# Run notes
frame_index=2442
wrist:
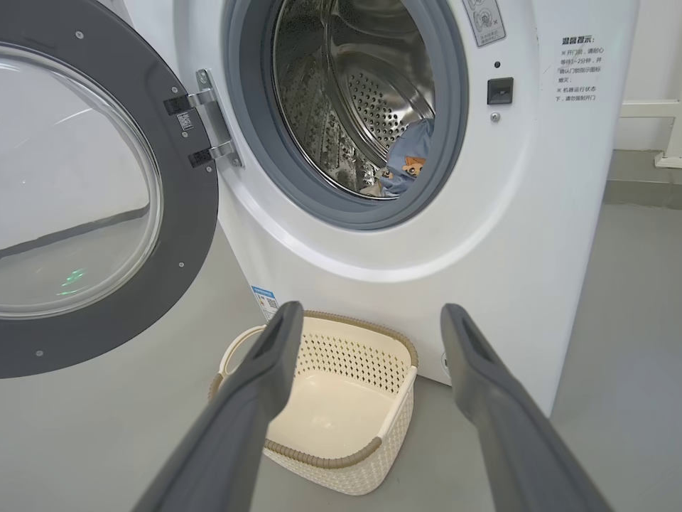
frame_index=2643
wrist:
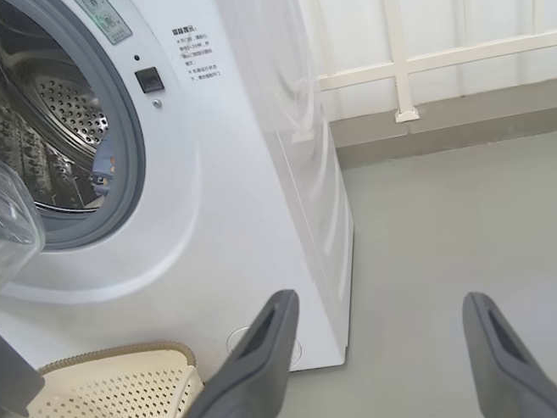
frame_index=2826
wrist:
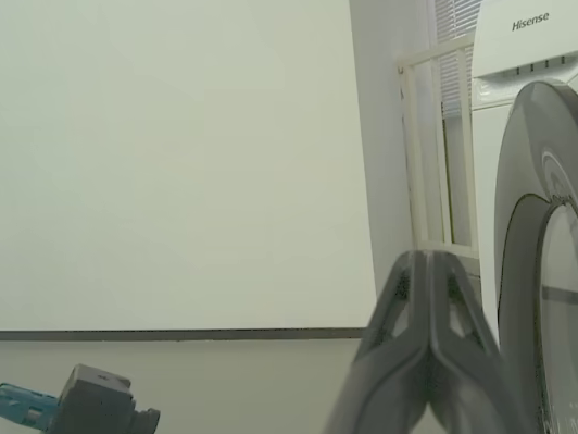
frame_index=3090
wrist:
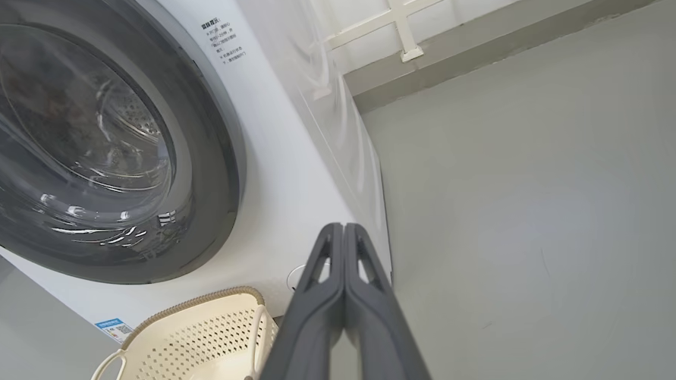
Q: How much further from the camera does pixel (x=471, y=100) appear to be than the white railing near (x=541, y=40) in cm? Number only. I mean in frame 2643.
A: 16.9
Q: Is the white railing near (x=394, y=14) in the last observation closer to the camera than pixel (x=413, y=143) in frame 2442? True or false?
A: false
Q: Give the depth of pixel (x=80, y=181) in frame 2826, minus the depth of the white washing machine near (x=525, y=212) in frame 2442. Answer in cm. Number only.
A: 172.9
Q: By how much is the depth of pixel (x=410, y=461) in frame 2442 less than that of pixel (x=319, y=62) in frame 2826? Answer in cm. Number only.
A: 111.8
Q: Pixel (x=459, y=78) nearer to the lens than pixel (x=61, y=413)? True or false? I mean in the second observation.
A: false
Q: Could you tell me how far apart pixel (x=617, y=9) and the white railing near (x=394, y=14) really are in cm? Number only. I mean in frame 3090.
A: 63.8
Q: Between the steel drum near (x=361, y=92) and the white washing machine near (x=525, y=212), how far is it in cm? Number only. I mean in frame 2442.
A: 43.3
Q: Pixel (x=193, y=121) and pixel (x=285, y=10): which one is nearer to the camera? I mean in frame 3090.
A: pixel (x=193, y=121)
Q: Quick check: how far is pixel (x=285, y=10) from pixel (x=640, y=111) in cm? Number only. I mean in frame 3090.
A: 67.9
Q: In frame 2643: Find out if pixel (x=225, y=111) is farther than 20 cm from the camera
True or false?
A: true
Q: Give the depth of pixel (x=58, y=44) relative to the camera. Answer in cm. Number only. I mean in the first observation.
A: 36.8
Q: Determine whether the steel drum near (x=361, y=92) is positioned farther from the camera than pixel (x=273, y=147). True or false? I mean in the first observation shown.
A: true
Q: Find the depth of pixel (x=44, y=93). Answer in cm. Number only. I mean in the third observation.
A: 204.8
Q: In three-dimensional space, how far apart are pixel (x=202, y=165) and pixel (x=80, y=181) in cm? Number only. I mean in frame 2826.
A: 47.8
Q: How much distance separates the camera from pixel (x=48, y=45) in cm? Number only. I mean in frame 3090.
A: 39.1
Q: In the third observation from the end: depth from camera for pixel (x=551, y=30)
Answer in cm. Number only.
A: 100.2
